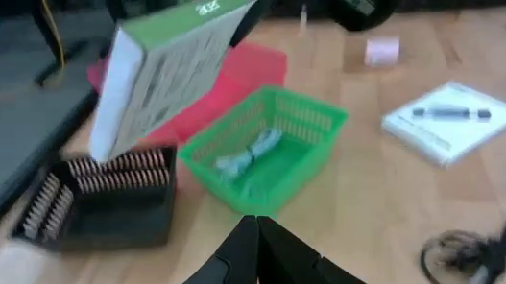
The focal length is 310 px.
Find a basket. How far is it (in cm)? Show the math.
Pixel: (309, 120)
Endpoints: (234, 107), (306, 180)
Size in pixels = sqrt((306 - 234)**2 + (180 - 107)**2) = 103 px
Real size ~ 11.5 cm
Depth = focal length * real size / size in pixels = 310 * 11.5 / 103 = 34.6 cm
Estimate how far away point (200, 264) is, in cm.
29.4
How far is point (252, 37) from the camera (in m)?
0.60
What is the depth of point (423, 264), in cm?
25.7
